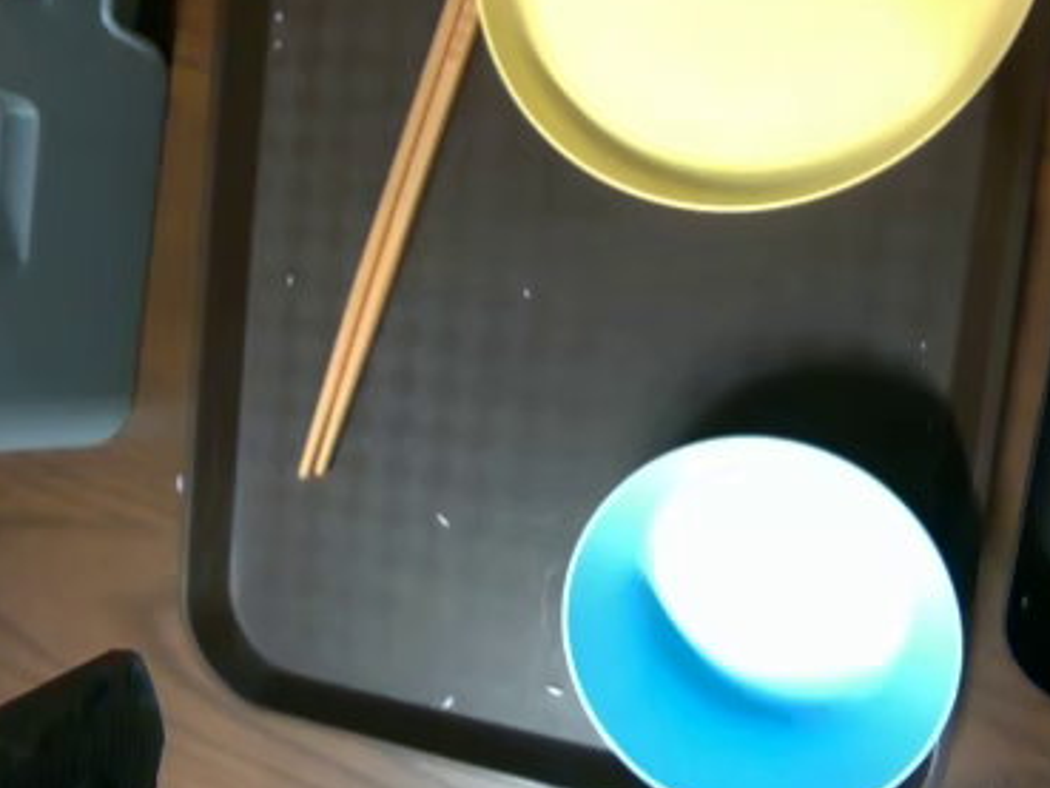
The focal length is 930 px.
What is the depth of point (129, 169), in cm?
37.3
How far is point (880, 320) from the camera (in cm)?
30.7
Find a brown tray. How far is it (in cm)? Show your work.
Pixel: (613, 328)
Opposite edges: (207, 300), (998, 417)
Size in pixels = √((998 − 207)² + (417 − 300)²) = 800 px
Physical size ≈ 30.6 cm
Depth = focal length × physical size ÷ size in pixels = 930 × 30.6 ÷ 800 = 35.6 cm
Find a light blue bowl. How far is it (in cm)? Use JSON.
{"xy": [764, 760], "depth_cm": 30.3}
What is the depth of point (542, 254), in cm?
34.0
